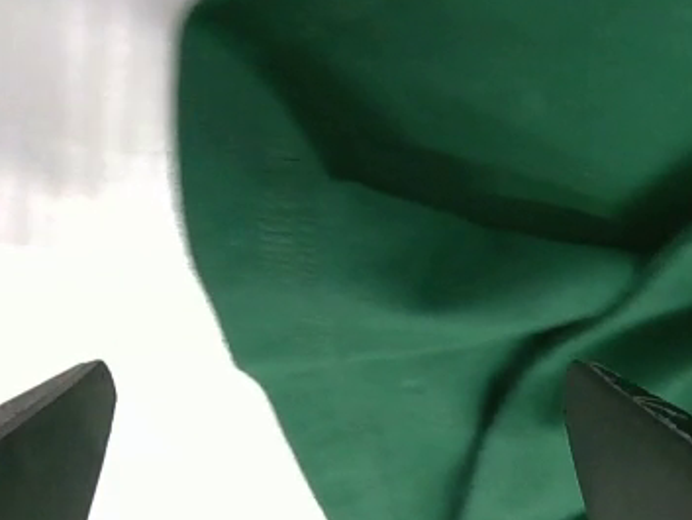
How far is it from the fingertips to the green cloth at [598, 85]? Approximately 74 mm.
